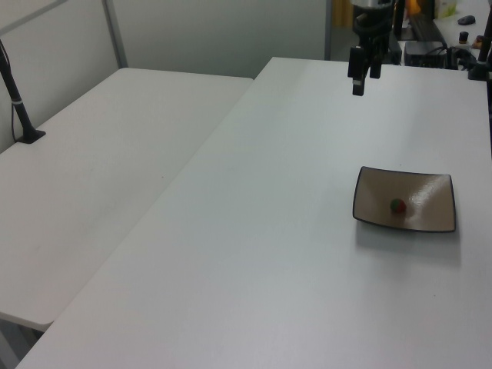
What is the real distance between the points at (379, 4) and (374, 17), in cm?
2.5
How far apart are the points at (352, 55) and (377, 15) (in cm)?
8.1
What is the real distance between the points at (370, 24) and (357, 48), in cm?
4.9
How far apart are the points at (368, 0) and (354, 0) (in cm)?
3.3
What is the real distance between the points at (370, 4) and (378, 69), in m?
0.178
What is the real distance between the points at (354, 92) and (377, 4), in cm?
17.1
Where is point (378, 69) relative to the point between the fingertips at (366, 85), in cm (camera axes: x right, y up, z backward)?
2.9, 3.7, -1.3
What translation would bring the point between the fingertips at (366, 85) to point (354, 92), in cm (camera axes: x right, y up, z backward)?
-3.3, -2.2, 3.9
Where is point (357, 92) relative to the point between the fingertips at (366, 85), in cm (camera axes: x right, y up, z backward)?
-2.9, -2.3, 4.3
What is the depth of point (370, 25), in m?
0.868
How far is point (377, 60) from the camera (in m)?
0.981
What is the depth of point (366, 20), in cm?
86.5
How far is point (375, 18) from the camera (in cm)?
85.8
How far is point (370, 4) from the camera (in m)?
0.841
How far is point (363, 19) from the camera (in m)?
0.869
